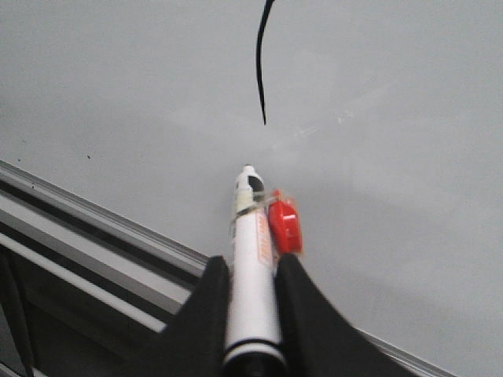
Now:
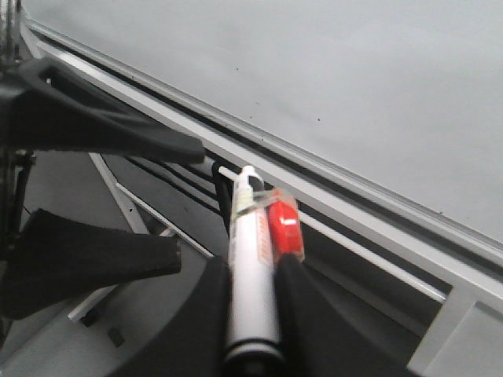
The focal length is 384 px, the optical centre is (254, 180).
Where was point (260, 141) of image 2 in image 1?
[31, 190]
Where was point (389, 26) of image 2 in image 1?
[140, 47]
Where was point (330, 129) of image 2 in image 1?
[103, 170]
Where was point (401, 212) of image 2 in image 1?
[180, 264]
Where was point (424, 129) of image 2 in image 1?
[188, 162]
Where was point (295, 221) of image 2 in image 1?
moved
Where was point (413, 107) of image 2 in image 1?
[174, 138]
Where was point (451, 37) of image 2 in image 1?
[193, 59]
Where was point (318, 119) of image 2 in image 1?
[88, 157]
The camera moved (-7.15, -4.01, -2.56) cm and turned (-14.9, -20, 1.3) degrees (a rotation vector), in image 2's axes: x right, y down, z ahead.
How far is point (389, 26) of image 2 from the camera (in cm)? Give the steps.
In image 1: (140, 47)
Lens distortion: small
Corrected for the turn = (140, 47) rotated by (14.9, 20, -1.3) degrees = (268, -69)
Shift in x = 268 - 389 = -121 px
Pixels from centre = 268 - 254 = 14 px
Depth = (focal length * move right - pixels from centre * move ahead) / shift = (384 * (-7.15) - 14 * (-2.56)) / (-121) = (-2745.6 - (-35.84)) / (-121) = -2709.76 / (-121) = 22.4 cm
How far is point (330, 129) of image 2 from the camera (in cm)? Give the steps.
In image 1: (103, 170)
Lens distortion: small
Corrected for the turn = (103, 170) rotated by (14.9, 20, -1.3) degrees = (241, 72)
Shift in x = 241 - 330 = -89 px
Pixels from centre = 241 - 254 = -13 px
Depth = (focal length * move right - pixels from centre * move ahead) / shift = (384 * (-7.15) - (-13) * (-2.56)) / (-89) = (-2745.6 - 33.28) / (-89) = -2778.88 / (-89) = 31.2 cm
